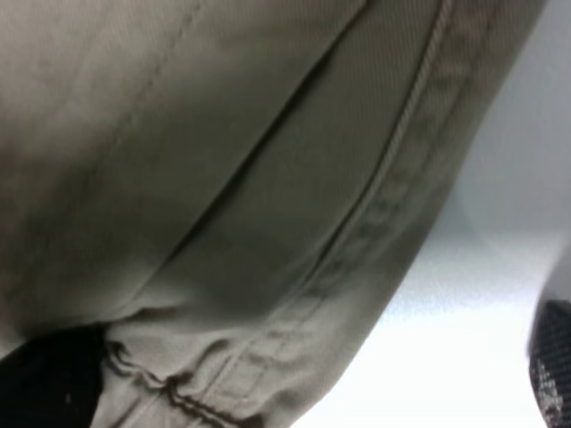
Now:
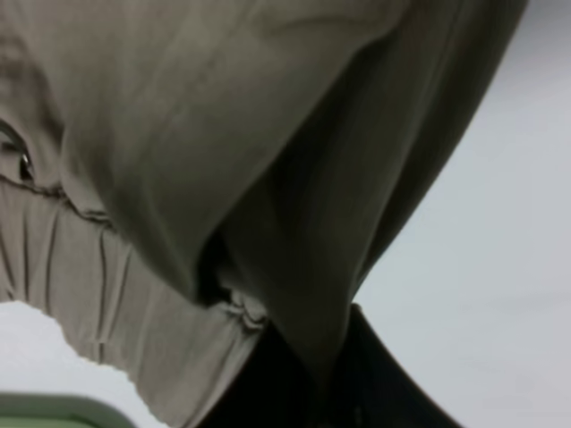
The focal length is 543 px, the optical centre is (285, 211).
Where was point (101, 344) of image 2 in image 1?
out of view
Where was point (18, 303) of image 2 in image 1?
out of view
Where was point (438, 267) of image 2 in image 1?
out of view
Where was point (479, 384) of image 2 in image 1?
out of view
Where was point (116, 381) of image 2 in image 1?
out of view
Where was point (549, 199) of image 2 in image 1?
out of view
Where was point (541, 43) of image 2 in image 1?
out of view
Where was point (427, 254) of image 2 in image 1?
out of view
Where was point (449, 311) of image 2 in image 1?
out of view
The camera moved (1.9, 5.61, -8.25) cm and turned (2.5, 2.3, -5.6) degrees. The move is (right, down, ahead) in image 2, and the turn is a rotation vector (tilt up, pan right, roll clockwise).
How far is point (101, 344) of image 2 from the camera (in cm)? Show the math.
In image 1: out of view, so can't triangulate
Depth ≈ 23.8 cm
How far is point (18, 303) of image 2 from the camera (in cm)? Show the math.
In image 1: out of view, so can't triangulate
Depth ≈ 23.6 cm
